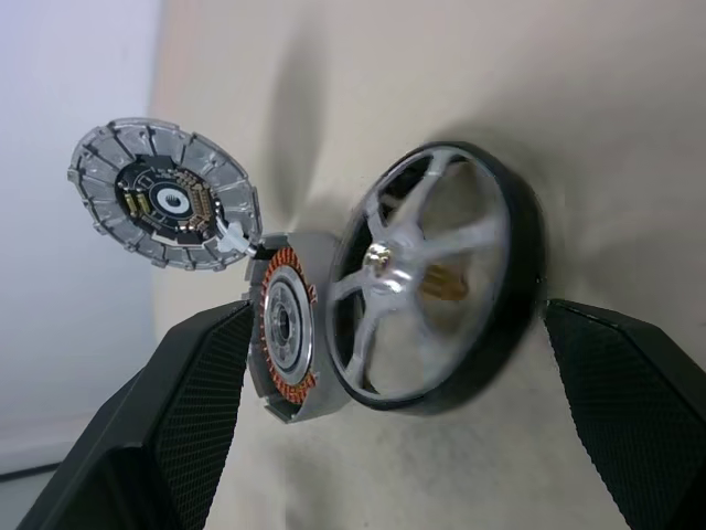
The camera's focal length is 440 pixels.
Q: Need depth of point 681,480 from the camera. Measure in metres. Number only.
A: 0.064
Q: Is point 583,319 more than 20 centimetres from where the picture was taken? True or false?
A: false
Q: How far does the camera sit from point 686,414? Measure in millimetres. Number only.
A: 61
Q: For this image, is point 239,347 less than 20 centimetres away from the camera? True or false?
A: true
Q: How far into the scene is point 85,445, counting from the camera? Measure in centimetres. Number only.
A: 5.8
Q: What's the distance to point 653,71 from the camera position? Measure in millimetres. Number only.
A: 95
